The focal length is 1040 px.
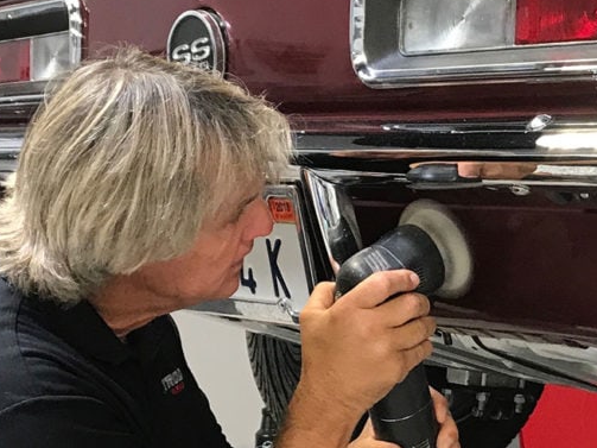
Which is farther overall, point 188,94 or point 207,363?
point 207,363

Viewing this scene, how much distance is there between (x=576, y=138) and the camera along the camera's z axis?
0.96 metres

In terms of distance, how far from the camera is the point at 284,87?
1298 millimetres

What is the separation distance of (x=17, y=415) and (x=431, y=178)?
52cm

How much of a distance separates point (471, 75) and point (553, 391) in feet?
5.16

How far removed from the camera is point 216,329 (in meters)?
3.60

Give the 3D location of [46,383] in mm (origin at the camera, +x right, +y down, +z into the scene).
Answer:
(-284, 180, 1181)

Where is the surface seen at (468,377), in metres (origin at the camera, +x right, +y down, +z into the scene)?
(0.33, 0.30, 2.00)

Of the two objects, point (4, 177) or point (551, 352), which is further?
point (4, 177)

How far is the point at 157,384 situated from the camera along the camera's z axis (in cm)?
150

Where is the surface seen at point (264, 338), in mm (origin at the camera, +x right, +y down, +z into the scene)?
(-73, 242, 2204)

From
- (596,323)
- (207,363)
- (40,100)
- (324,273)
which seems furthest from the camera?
(207,363)

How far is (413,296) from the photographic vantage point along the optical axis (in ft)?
3.62

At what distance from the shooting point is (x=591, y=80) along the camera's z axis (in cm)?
97

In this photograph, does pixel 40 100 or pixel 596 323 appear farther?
pixel 40 100

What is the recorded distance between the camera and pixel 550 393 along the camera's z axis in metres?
2.47

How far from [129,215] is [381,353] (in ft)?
1.06

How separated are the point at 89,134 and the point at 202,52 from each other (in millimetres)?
274

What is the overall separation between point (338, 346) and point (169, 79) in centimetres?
37

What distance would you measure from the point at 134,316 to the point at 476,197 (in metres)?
0.53

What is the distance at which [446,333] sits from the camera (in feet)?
4.10

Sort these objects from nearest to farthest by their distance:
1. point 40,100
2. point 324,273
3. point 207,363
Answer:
point 324,273, point 40,100, point 207,363

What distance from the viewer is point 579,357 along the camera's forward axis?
112 cm
